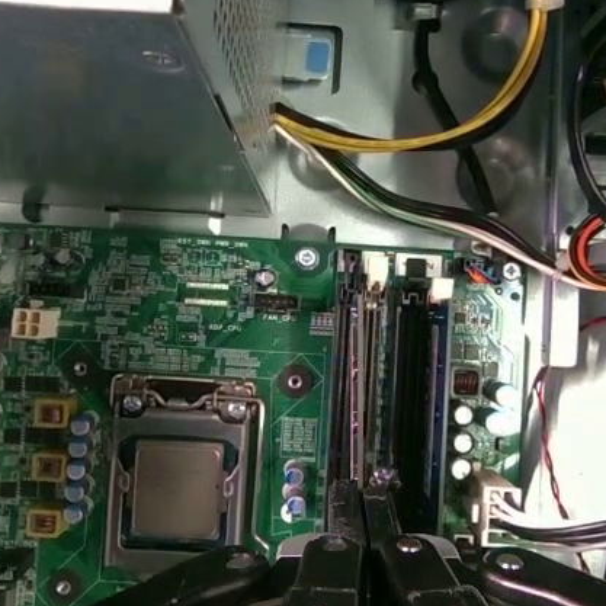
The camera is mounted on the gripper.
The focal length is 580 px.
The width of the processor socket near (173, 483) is 0.030m.
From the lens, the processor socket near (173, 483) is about 0.194m away.
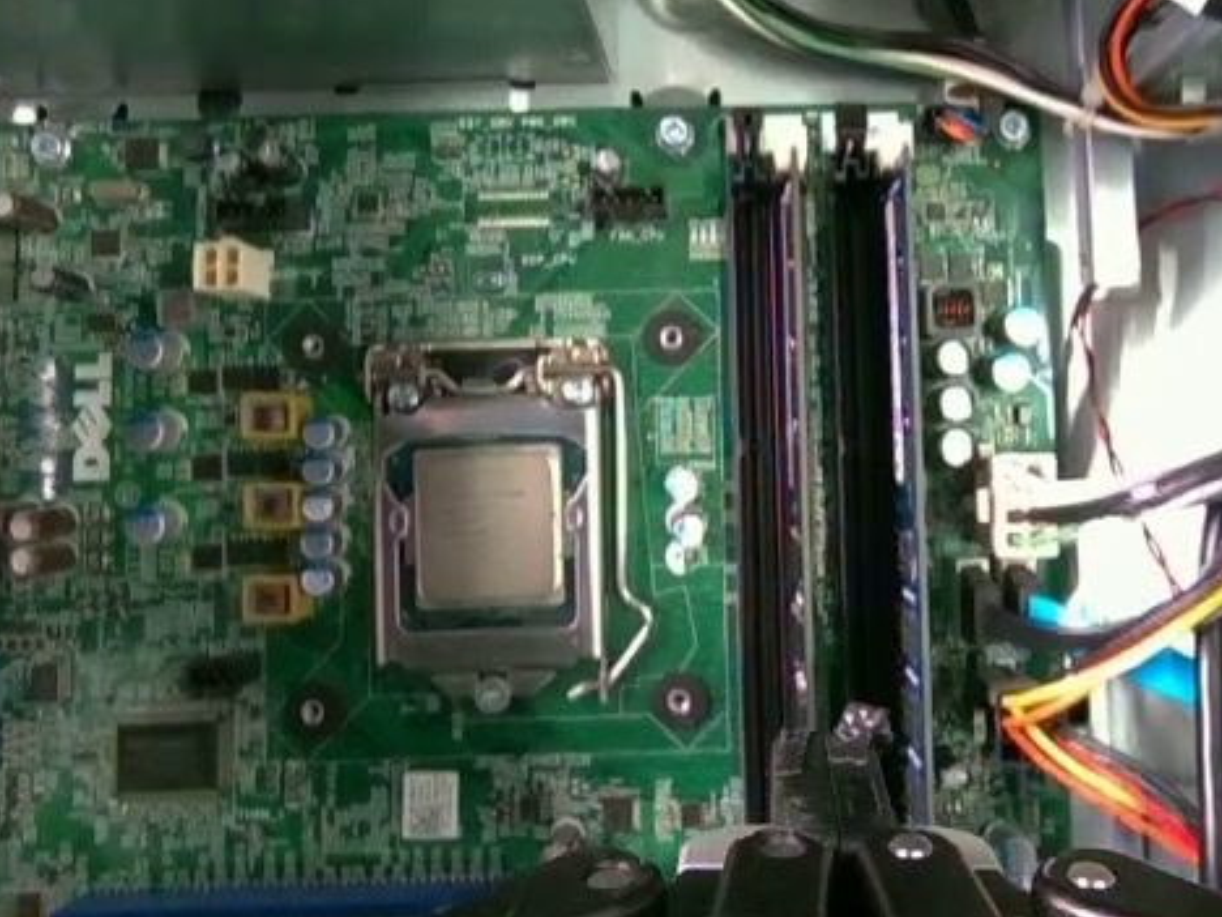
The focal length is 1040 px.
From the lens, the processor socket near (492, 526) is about 0.209m away.
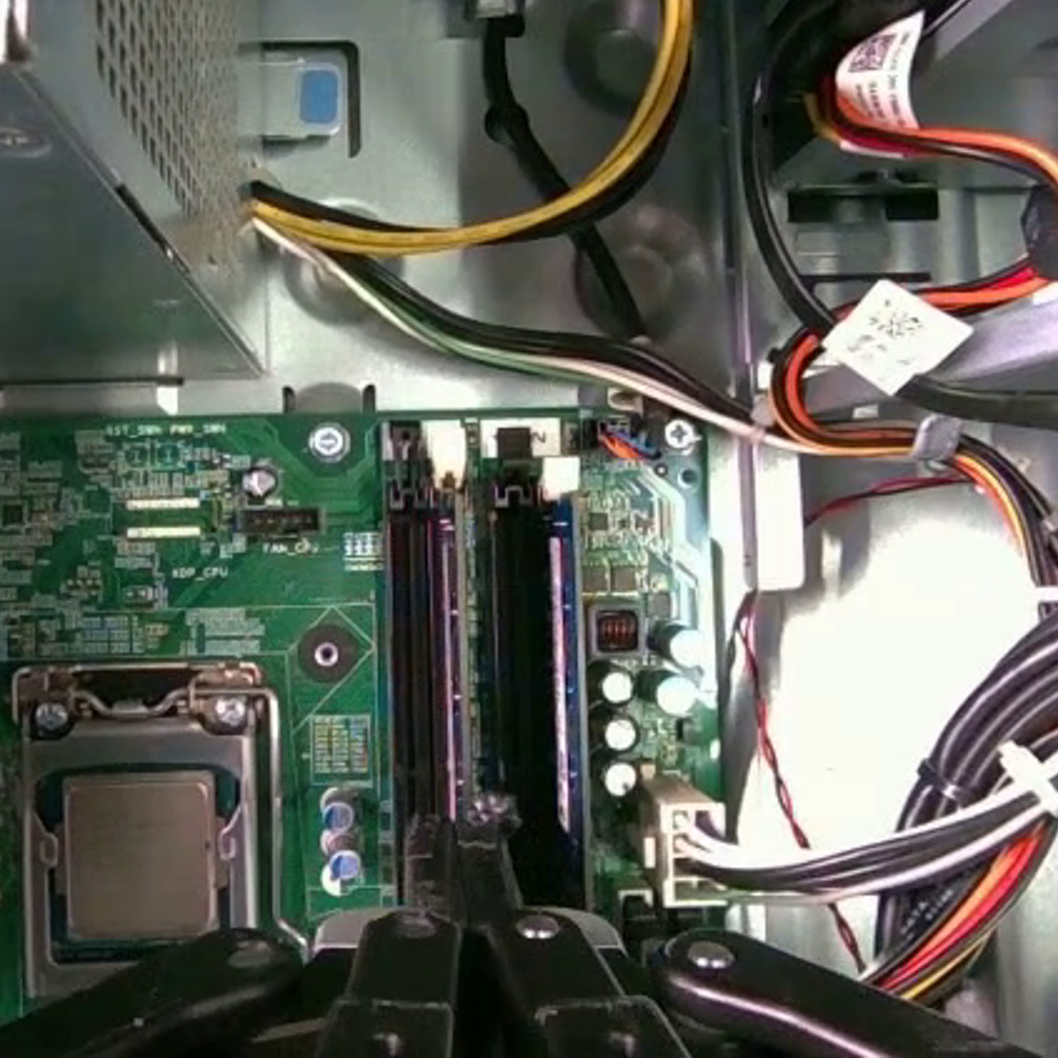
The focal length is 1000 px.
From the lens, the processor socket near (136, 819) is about 0.195m away.
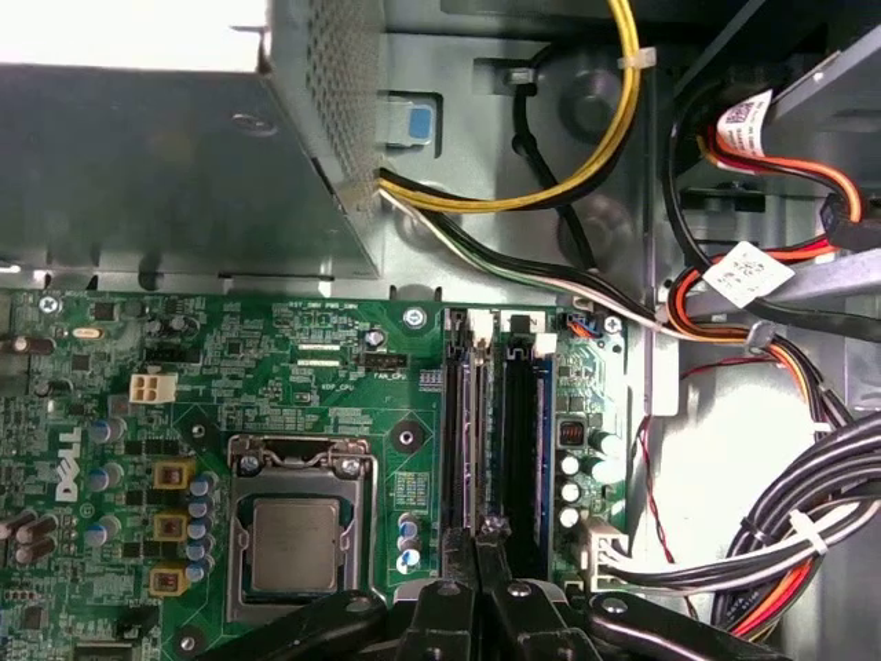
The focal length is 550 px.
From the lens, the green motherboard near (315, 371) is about 0.198m away.
